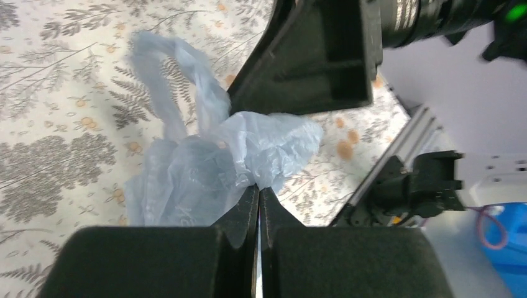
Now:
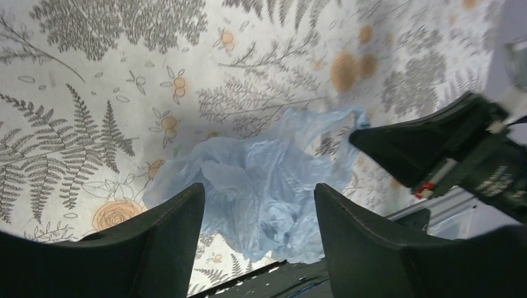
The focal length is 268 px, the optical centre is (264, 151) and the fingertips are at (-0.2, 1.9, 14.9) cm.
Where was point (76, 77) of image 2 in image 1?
[44, 232]
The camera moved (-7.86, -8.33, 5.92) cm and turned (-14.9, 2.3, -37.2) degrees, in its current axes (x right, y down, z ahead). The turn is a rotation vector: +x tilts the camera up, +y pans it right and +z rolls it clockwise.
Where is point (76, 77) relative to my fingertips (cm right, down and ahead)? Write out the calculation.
In image 1: (44, 232)
Lens distortion: small
Corrected for the turn = (44, 232) rotated by (14.9, -2.3, 37.2) degrees = (38, 6)
Shift in y = 6 − 77 = -71 px
Pixels from centre = 6 − 151 = -145 px
Depth = (focal length × move down − pixels from centre × move ahead) ÷ shift = (268 × (-8.33) − (-145) × 5.92) ÷ (-71) = (-2232.44 − (-858.4)) ÷ (-71) = -1374.04 ÷ (-71) = 19.4 cm
Right of the camera ≈ -13.8 cm
Down from the camera ≈ -5.5 cm
From the fingertips = (right, down, depth) − fingertips = (-13.8, -5.5, 19.4) − (-0.2, 1.9, 14.9) = (-13.6, -7.4, 4.5) cm
If I closed now, would that point be between the fingertips? no
